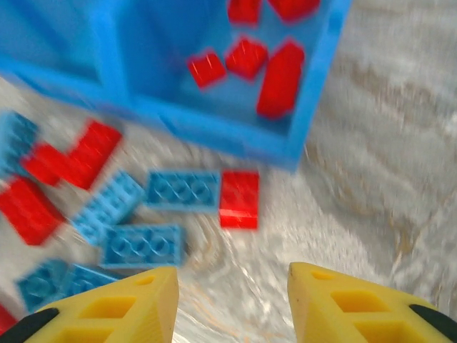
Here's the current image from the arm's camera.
how far away is the red lego from the camera in this shot
Answer in cm. Tell me briefly.
Answer:
It's about 22.7 cm away.
is it lined up with the red lego within 3 cm or not
(yes/no)
Answer:
no
